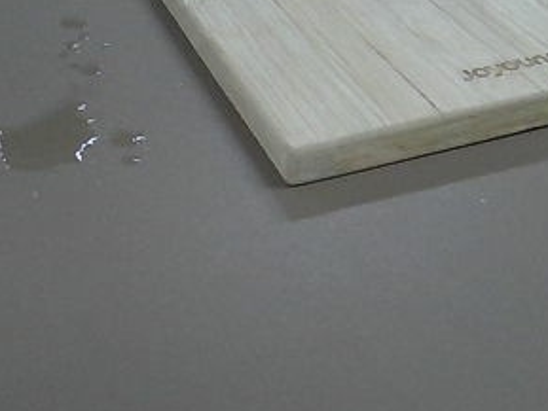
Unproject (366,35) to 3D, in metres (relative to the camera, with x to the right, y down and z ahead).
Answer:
(0.041, -0.075, 0.396)

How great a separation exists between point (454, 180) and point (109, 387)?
0.155m

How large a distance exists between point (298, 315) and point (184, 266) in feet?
0.151

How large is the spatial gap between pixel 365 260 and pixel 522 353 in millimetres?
62

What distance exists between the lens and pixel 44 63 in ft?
1.379

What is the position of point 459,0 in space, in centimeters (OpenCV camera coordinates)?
(8.6, -9.5, 42.0)

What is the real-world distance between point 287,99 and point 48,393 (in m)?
0.157

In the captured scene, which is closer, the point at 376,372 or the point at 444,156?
the point at 376,372

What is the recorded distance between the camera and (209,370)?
0.259 metres

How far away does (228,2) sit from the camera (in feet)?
1.404

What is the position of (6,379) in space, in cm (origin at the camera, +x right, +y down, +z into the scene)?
(-8.0, 5.2, 25.6)

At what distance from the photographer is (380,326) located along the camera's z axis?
273mm

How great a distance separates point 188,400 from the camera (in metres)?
0.249

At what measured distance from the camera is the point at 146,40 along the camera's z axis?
43.6 centimetres

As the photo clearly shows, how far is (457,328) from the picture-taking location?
27.1 cm

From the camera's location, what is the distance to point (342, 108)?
1.135ft

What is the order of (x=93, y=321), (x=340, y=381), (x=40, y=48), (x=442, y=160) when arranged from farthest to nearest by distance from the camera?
(x=40, y=48) > (x=442, y=160) > (x=93, y=321) > (x=340, y=381)

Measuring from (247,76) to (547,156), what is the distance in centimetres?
12.4

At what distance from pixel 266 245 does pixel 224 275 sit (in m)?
0.021

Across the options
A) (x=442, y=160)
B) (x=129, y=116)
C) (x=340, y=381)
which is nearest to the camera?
(x=340, y=381)

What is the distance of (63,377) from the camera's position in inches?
10.11

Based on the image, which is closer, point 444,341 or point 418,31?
point 444,341
